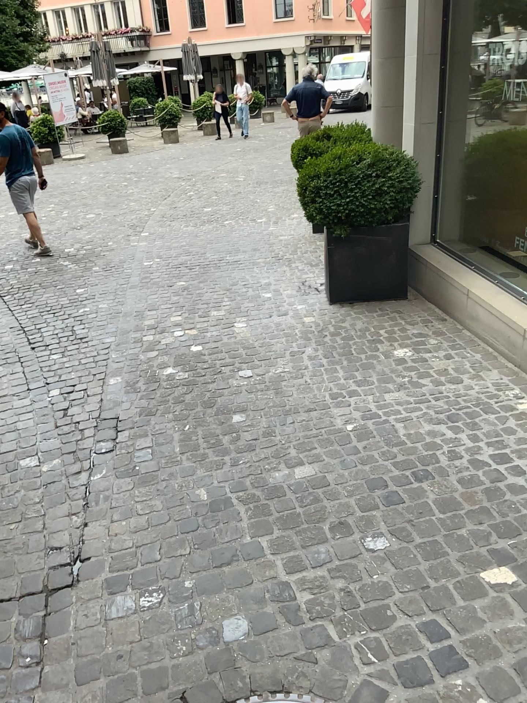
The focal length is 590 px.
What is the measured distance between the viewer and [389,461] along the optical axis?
2600 mm

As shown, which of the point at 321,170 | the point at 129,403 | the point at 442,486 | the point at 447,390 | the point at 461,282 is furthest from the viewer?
the point at 321,170

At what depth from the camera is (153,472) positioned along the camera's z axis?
271cm

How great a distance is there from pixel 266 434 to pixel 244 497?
496mm

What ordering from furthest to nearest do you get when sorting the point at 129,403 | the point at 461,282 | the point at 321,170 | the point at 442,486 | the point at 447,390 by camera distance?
the point at 321,170, the point at 461,282, the point at 129,403, the point at 447,390, the point at 442,486

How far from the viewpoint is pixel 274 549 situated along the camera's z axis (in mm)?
2170

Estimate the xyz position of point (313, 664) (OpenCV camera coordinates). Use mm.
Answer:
(148, 938, 1716)

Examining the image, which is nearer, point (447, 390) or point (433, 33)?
point (447, 390)

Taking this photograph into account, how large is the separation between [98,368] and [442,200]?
115 inches

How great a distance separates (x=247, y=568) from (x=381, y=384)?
1.48m

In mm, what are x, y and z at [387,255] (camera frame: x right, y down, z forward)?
(942, -668, 4430)

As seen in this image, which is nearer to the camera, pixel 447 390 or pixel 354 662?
pixel 354 662

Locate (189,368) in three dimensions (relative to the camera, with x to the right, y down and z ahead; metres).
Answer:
(-0.46, 0.15, 3.73)

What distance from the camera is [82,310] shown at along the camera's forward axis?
489 cm

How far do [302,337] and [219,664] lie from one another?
2479 mm

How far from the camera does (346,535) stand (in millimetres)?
2191

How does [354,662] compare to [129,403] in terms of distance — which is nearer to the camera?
[354,662]

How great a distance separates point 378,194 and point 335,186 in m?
0.32

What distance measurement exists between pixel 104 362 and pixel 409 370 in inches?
78.0

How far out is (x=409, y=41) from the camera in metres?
4.18

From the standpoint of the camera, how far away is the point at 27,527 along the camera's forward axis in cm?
241

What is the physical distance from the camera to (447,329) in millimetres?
3918

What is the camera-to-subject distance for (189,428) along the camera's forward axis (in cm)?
306
